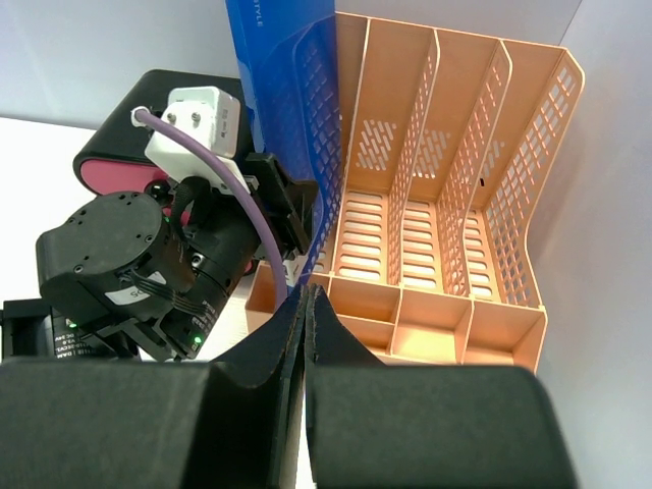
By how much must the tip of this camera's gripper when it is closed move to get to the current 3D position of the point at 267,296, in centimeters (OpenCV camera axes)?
(-6.2, 3.8, 31.8)

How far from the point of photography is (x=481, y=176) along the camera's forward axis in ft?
2.003

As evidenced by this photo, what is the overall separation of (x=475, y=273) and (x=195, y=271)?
438mm

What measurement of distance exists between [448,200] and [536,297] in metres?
0.200

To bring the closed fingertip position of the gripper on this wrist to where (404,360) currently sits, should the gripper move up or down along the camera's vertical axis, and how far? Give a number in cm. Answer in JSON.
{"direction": "down", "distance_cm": 10.7}

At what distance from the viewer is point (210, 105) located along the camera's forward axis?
0.815 ft

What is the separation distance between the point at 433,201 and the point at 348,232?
0.531 ft

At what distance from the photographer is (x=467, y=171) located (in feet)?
1.758

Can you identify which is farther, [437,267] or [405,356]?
[437,267]

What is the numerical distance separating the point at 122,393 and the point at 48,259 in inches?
8.40

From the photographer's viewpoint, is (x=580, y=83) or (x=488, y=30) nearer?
(x=580, y=83)

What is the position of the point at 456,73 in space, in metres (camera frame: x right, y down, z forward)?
(0.168, -0.227, 0.509)

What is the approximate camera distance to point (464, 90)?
1.718 ft

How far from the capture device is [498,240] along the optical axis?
0.586 meters

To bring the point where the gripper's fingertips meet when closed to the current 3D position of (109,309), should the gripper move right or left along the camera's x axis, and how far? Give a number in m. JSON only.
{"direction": "left", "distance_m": 0.113}

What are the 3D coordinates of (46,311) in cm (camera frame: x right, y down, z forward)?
(-17.6, 3.8, 24.8)

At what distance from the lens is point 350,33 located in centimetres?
49.1

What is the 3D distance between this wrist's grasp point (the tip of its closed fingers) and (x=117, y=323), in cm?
13.7

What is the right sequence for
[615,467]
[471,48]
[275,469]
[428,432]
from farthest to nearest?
1. [471,48]
2. [615,467]
3. [275,469]
4. [428,432]

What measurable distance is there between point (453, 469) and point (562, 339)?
0.543 meters

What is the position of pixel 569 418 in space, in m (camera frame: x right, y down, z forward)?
(0.279, 0.192, 0.451)

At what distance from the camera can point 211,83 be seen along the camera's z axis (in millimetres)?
513

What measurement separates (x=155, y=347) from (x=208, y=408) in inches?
9.13

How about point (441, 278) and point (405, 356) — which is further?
point (441, 278)

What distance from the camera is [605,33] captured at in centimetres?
47.2

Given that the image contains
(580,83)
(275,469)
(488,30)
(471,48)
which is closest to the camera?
(275,469)

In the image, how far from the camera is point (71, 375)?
33 mm
